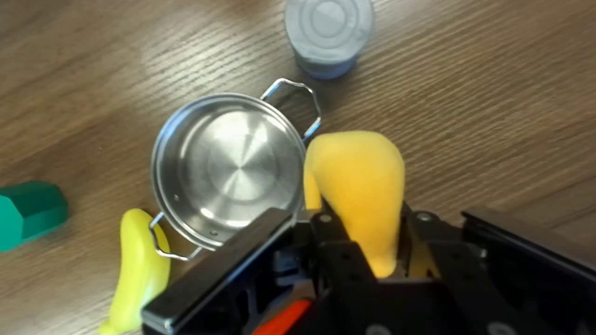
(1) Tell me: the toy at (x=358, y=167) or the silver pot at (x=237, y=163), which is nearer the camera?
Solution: the toy
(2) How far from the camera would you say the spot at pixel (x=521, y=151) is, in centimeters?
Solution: 23.2 cm
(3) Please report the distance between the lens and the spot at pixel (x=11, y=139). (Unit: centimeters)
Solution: 25.7 cm
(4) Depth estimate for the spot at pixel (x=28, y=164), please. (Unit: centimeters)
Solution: 25.9 cm
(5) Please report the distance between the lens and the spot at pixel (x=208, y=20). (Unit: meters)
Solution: 0.233 m
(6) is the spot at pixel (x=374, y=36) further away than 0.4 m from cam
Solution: no
